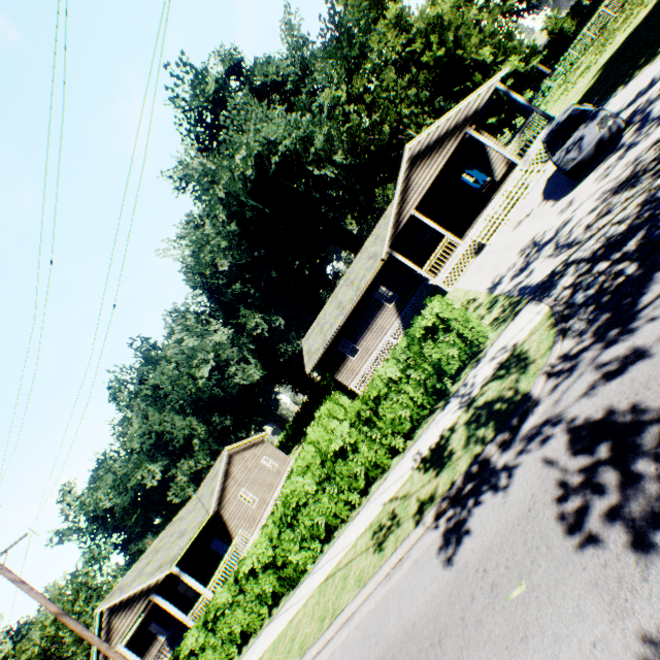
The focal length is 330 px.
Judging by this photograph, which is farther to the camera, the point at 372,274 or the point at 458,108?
the point at 372,274

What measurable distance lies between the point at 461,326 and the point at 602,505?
6462 mm

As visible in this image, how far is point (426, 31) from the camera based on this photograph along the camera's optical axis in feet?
120

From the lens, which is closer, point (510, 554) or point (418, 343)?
point (510, 554)

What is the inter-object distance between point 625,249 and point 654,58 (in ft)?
38.6

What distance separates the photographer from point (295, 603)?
1084 centimetres

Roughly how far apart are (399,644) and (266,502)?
2367cm

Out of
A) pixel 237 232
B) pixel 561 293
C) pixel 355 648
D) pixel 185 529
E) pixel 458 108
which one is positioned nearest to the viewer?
pixel 355 648

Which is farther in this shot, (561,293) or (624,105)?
(624,105)

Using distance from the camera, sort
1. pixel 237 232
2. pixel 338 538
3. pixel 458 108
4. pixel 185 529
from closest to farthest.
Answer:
pixel 338 538, pixel 458 108, pixel 185 529, pixel 237 232

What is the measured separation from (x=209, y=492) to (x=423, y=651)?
24.1 metres

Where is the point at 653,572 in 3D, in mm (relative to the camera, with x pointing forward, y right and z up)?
(3160, 3096, -2326)

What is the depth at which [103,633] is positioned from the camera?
20.4m

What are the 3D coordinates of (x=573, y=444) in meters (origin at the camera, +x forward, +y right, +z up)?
(4.89, 3.62, -1.71)

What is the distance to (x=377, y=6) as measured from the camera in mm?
37375

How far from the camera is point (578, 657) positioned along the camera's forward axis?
3.29 metres

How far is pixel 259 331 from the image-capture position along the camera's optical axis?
122 feet

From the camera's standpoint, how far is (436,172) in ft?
60.7

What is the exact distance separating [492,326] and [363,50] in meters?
39.3

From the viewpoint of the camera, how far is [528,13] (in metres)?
52.1

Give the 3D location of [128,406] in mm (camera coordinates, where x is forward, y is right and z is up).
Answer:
(63938, -39062, -14885)

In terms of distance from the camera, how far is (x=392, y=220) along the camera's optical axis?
61.6 feet

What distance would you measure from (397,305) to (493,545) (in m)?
20.6
